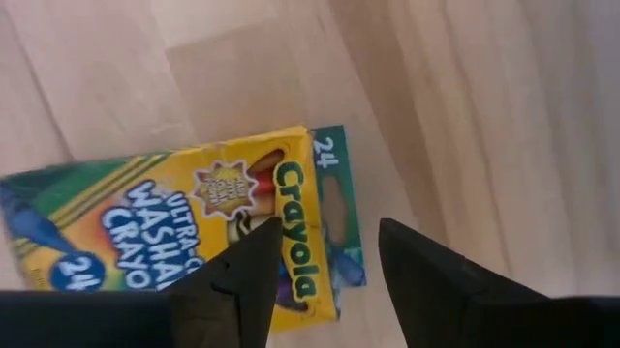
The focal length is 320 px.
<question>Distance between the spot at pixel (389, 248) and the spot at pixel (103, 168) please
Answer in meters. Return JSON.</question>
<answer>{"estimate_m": 0.098}</answer>
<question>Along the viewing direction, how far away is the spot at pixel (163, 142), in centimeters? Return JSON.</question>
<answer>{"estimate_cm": 12.2}</answer>
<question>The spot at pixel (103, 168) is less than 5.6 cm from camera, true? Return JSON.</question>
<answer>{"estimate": false}</answer>
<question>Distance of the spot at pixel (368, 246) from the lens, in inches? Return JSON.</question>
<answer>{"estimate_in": 5.5}</answer>
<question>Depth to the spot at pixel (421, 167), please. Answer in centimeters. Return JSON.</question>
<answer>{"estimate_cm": 13.9}</answer>
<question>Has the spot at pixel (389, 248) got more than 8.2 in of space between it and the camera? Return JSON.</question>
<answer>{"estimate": false}</answer>
